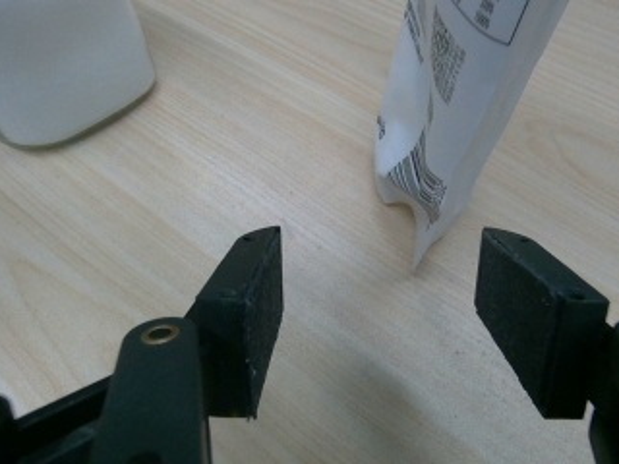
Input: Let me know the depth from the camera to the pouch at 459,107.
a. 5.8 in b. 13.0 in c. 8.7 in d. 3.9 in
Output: d
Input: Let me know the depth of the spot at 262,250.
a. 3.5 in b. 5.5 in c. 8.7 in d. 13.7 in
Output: a
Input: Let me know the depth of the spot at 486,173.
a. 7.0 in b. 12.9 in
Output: a
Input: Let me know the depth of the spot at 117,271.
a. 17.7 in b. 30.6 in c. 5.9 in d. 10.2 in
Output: c
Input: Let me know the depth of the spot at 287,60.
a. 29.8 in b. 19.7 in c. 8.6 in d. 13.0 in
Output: c
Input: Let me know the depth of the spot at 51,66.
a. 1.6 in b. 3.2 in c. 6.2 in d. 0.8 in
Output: c
